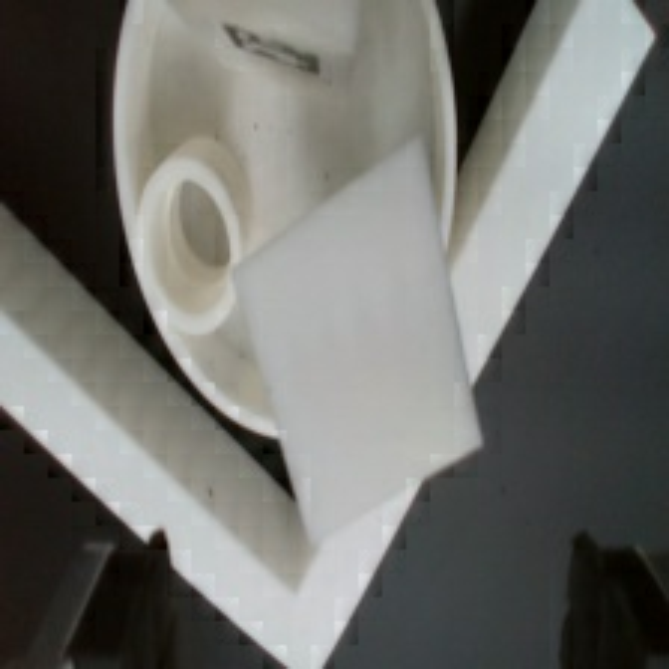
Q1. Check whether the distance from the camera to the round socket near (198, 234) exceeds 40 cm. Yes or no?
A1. no

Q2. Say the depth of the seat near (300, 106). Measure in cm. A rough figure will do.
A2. It's roughly 16 cm from the lens.

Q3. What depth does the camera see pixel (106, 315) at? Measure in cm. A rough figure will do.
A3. Depth: 18 cm.

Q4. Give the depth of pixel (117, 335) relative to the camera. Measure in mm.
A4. About 184 mm from the camera.

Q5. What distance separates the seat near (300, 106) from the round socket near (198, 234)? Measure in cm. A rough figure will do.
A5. It comes to 5 cm.

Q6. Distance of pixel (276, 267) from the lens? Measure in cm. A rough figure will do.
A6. About 8 cm.

